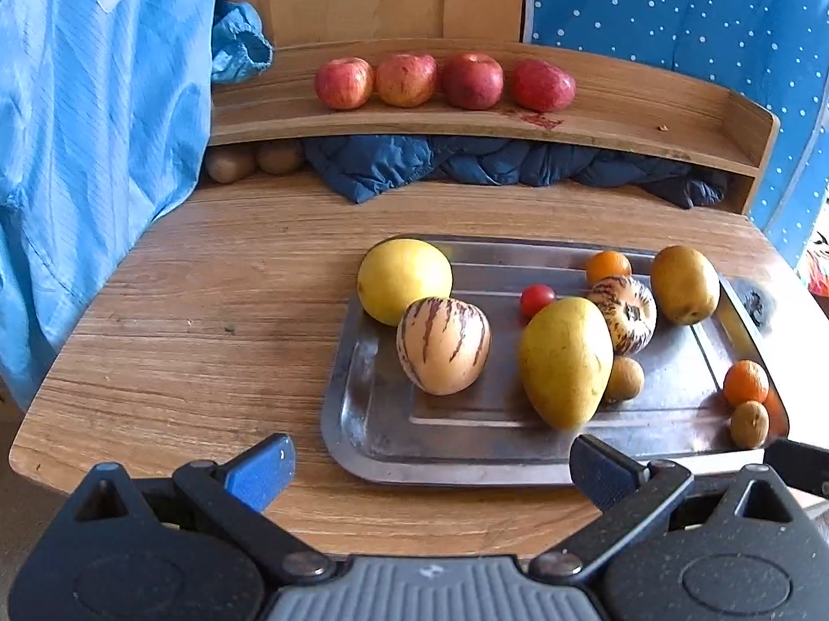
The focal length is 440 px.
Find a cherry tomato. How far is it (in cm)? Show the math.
Pixel: (531, 295)
Edges: (520, 309), (549, 287)
Span in pixels = √((549 − 520)² + (309 − 287)²) = 36 px
Physical span ≈ 2.5 cm
Depth = focal length × physical span / span in pixels = 440 × 2.5 / 36 = 30.6 cm
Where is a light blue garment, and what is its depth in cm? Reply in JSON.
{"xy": [114, 148], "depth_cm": 30.2}
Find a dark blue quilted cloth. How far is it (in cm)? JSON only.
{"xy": [358, 166], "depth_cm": 40.5}
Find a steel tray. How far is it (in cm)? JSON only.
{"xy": [384, 430], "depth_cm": 23.7}
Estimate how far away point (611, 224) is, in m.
0.39
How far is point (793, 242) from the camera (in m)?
0.49
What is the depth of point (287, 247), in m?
0.35
